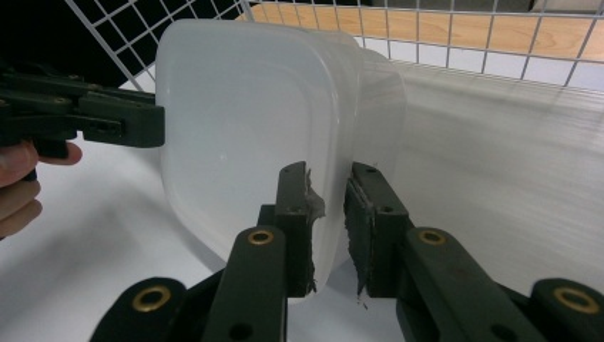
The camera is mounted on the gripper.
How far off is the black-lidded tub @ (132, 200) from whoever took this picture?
not visible
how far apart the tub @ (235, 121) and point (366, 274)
3.7 inches
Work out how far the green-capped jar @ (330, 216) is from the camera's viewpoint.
not in frame
